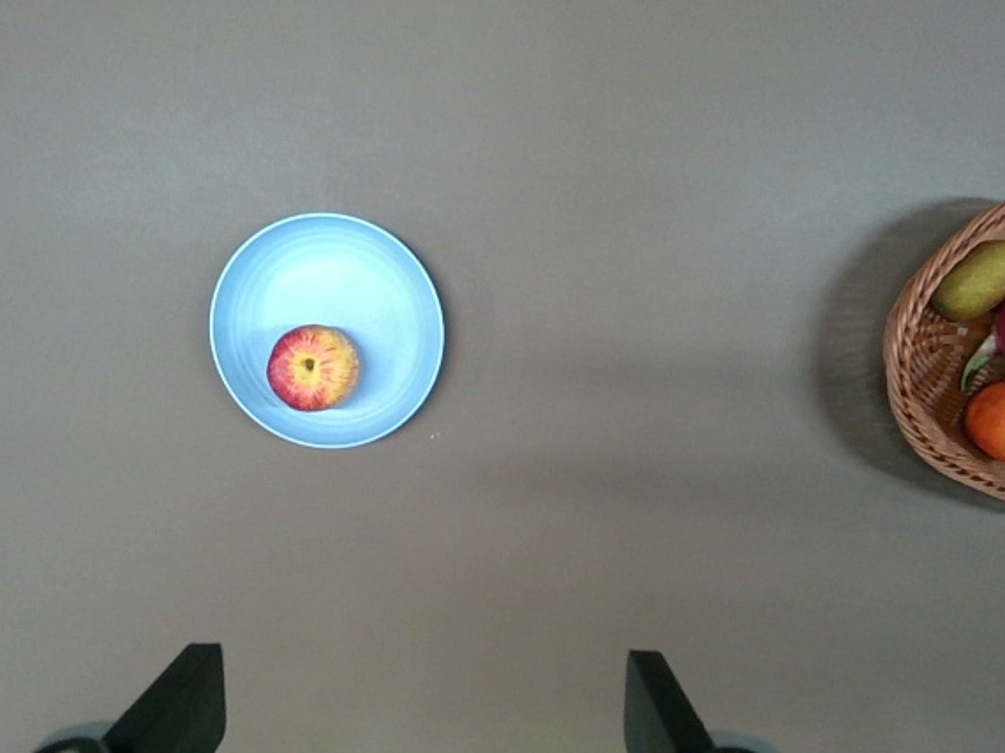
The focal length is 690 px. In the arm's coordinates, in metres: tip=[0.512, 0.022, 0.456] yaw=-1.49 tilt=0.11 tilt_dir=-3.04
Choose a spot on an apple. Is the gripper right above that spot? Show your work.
Apple: pixel (312, 365)
Spot straight below the gripper: (456, 399)
Offset right in the image ~ -0.113 m
Offset up in the image ~ 0.039 m
Image right, in the arm's axes = (cos(yaw), sin(yaw)) = (cos(-1.49), sin(-1.49)) = (0.081, -0.997)
Image up, in the arm's axes = (-sin(yaw), cos(yaw)) = (0.997, 0.081)
Move = offset right * image right + offset up * image up = -0.113 * (0.081, -0.997) + 0.039 * (0.997, 0.081) = (0.030, 0.116) m
Target = tip + move = (0.512, 0.022) + (0.030, 0.116) = (0.542, 0.138) m
Length of the move = sqrt(0.030**2 + 0.116**2) = 0.120 m
Lined up (within 0.02 m)? 0.120 >= 0.02, so no
